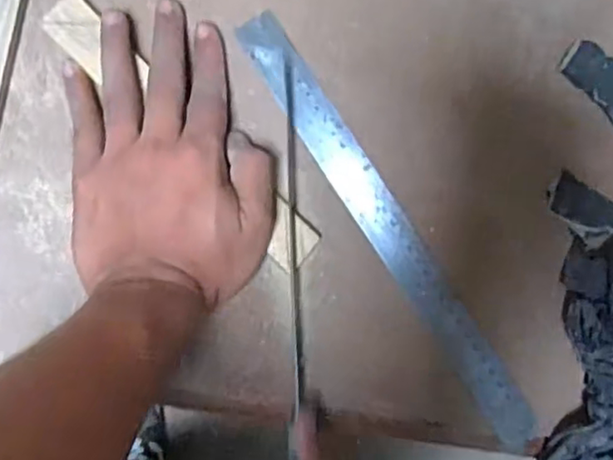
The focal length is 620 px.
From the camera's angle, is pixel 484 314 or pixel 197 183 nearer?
pixel 197 183

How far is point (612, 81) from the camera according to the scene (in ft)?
1.310

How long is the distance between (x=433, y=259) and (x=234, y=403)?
0.514 feet

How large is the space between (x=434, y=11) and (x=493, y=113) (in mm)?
79

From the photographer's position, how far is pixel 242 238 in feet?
1.182

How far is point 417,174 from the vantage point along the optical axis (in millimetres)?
403

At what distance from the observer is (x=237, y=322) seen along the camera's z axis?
1.307 ft

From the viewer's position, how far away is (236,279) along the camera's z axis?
374 millimetres

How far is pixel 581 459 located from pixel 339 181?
9.55 inches

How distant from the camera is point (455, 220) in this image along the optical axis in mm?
405

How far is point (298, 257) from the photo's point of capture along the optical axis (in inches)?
15.45

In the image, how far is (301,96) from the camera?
40.0cm

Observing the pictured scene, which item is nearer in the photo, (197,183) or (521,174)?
(197,183)

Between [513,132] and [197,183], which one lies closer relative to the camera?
[197,183]

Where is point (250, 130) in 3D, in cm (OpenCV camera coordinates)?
(-3.4, -6.3, 39.9)

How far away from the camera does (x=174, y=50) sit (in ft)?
1.243

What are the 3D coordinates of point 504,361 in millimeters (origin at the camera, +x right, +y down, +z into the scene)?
(132, 88, 403)

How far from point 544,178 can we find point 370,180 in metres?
0.120

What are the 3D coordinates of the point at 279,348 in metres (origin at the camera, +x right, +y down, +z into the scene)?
(-0.016, 0.074, 0.397)

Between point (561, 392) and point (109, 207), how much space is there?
0.307 m

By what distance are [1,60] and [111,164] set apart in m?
0.097
